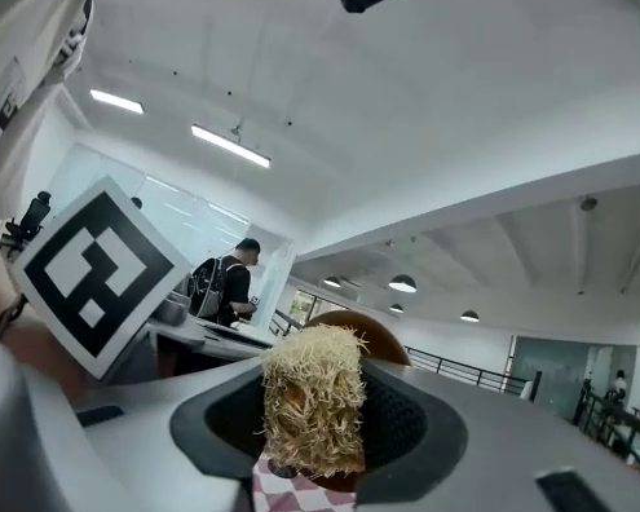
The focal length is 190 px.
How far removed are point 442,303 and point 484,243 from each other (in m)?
3.460

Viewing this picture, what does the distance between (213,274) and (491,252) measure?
5.117 meters

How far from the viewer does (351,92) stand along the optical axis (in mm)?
2070

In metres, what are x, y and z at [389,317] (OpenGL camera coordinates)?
(2.803, -2.453, -7.358)

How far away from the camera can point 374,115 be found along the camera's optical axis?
226.8 cm

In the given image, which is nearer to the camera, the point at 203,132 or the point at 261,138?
the point at 203,132

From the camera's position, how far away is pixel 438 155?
1.419 meters

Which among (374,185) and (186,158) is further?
(186,158)

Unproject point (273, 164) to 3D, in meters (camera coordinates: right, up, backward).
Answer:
(-0.936, 1.843, -3.721)

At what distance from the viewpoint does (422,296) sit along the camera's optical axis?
22.686 feet

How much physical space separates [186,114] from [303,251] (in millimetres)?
3551

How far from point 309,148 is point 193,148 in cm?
230.3

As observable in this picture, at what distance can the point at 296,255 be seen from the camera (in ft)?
12.950

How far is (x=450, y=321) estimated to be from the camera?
223.59 inches

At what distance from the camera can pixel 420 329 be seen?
21.301ft

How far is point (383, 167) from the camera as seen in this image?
2.218 metres

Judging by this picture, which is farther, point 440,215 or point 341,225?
point 341,225
